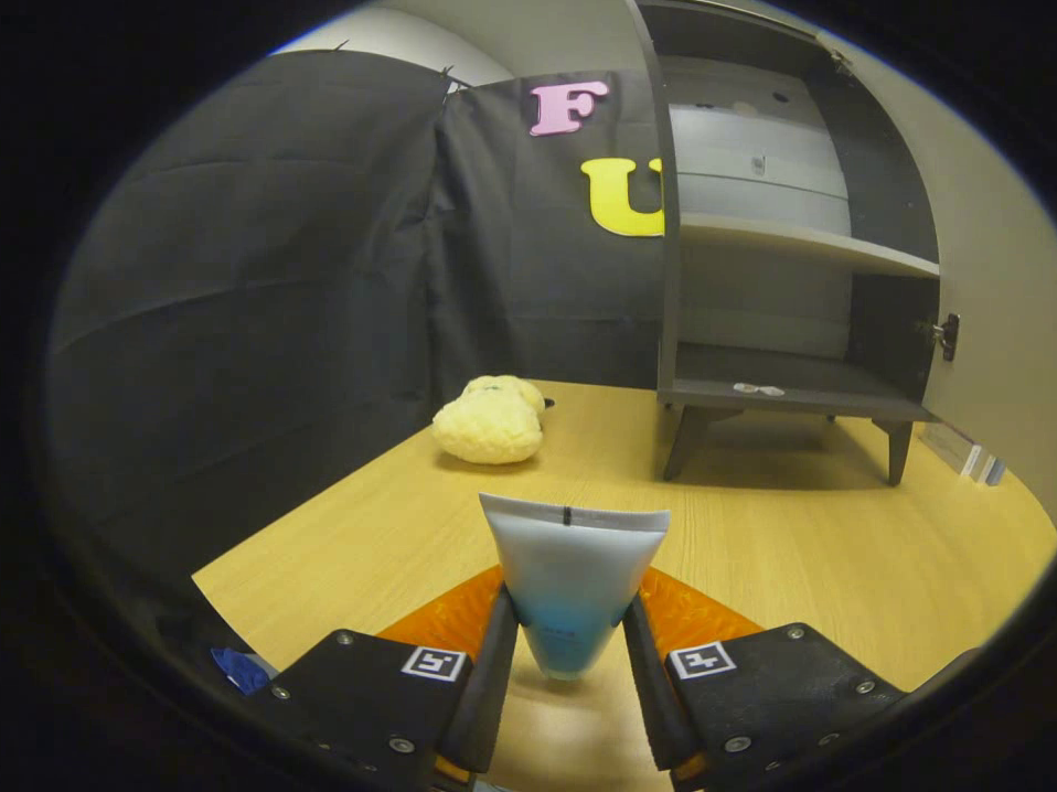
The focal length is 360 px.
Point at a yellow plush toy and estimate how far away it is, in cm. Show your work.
Position in the image: (490, 424)
Edge pixels: (433, 420), (541, 420)
Size in pixels = 541 - 433 = 108 px
Physical size ≈ 13.7 cm
Depth = focal length · physical size / size in pixels = 360 · 13.7 / 108 = 45.7 cm
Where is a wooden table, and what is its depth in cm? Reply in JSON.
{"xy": [797, 549], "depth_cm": 26.1}
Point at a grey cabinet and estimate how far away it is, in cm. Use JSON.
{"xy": [797, 241], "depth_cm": 28.9}
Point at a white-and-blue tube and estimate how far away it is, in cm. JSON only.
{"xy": [570, 577], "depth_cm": 9.3}
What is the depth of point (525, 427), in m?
0.43
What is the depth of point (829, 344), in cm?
51.9
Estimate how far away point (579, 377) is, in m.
0.93
